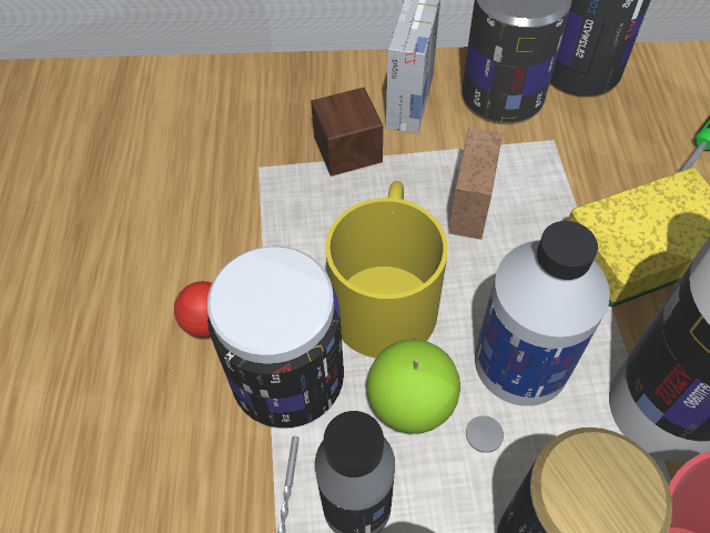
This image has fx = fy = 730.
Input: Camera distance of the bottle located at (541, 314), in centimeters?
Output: 40.8 cm
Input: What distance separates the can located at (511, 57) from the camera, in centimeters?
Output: 57.3 cm
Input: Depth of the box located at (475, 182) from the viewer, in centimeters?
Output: 52.9 cm
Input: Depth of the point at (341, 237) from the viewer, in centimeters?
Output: 49.4 cm
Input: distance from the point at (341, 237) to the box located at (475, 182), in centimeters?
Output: 11.0 cm
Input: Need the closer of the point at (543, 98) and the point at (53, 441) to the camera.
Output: the point at (53, 441)
